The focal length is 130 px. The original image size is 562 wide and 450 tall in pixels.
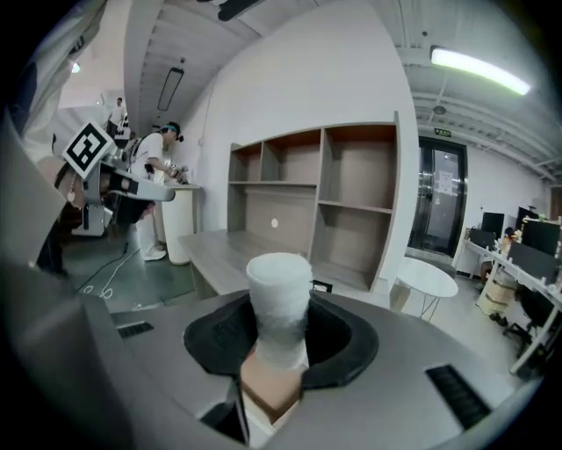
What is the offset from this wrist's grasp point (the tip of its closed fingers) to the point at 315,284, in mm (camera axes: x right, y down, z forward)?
(114, 145, 296)

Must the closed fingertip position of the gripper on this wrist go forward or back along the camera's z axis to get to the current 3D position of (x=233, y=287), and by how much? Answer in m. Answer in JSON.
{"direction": "forward", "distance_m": 0.258}

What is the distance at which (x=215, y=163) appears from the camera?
3.846 ft

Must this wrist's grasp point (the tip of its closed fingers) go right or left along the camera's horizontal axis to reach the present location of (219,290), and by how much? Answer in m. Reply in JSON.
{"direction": "left", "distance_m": 0.177}

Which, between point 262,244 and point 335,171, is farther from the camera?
point 262,244

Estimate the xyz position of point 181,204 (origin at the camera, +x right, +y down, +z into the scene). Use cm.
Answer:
(-90.9, -17.3, 101.2)

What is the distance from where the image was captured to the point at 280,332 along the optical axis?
80mm

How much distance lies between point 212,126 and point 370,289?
1893 millimetres

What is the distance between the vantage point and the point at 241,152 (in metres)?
0.786

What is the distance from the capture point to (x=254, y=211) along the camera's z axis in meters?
0.880

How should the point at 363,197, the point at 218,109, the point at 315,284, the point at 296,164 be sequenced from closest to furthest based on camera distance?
1. the point at 315,284
2. the point at 363,197
3. the point at 296,164
4. the point at 218,109

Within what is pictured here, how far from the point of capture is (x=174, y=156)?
2.620 metres

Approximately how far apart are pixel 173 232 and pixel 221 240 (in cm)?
71.8

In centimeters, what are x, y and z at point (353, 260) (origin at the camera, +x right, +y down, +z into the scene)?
(30.9, 16.2, 53.0)

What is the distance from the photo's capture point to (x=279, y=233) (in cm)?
76.7

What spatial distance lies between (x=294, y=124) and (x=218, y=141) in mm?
907

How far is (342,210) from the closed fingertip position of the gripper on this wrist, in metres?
0.518

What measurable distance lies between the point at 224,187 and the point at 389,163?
45.56 inches

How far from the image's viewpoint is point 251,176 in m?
0.861

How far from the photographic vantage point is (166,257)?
1.118 meters

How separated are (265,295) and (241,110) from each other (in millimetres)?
1312

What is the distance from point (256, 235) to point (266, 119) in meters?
0.771

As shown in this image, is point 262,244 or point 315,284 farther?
point 262,244

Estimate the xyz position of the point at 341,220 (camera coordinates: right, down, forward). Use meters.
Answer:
(0.252, -0.015, 0.547)

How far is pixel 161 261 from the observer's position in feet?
3.338

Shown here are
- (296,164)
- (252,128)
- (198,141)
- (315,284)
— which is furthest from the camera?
(198,141)

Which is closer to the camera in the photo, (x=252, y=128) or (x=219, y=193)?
(x=252, y=128)
